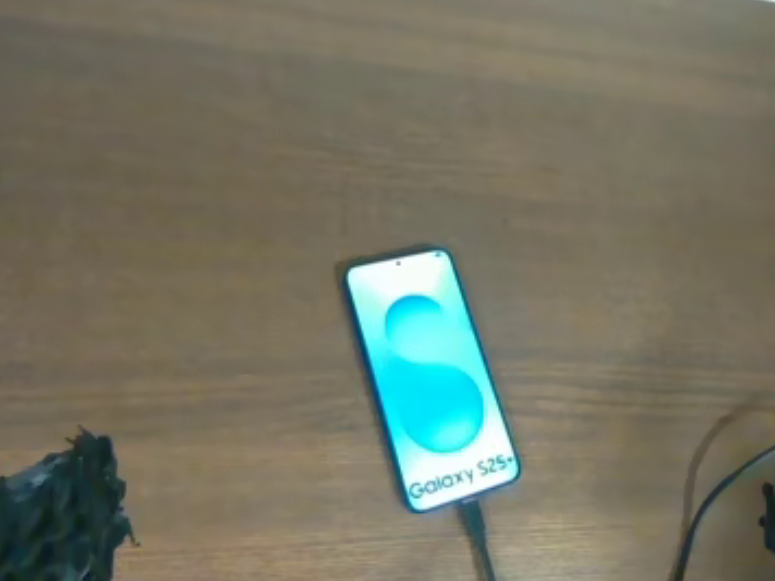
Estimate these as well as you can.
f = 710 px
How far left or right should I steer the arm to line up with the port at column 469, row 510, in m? It comes to 0.007 m right.
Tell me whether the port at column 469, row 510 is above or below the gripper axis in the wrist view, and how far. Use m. A correction of 0.260 m down.
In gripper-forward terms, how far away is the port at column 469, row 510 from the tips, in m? Roughly 0.242 m ahead of the tips.
